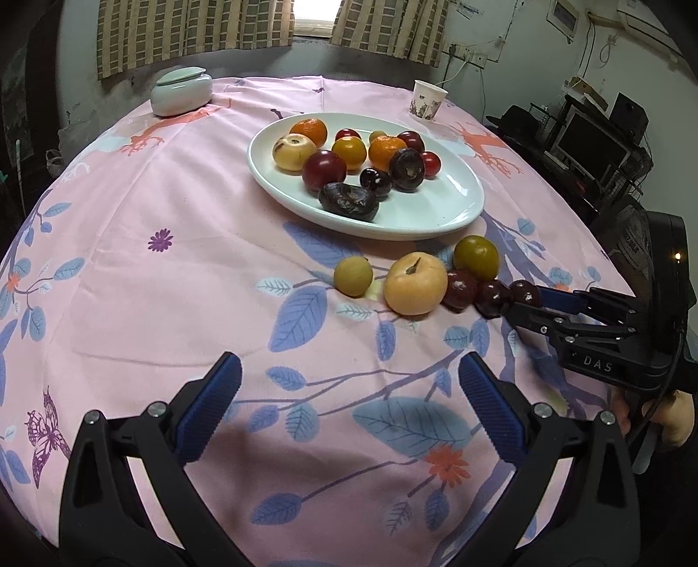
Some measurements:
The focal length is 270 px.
When shrinking the frame from the right edge only, which survives the crop longest, the paper cup or the orange-coloured fruit at <313, 128>?
A) the orange-coloured fruit
B) the paper cup
=> A
If the orange-coloured fruit at <313, 128> were packed so it is in the same image column as the paper cup, would that mean pushing it right?
A) no
B) yes
=> B
Working up from the photo's lower edge, would the orange-coloured fruit at <313, 128> be met sooner than the small yellow fruit at <352, 272>?
A) no
B) yes
=> A
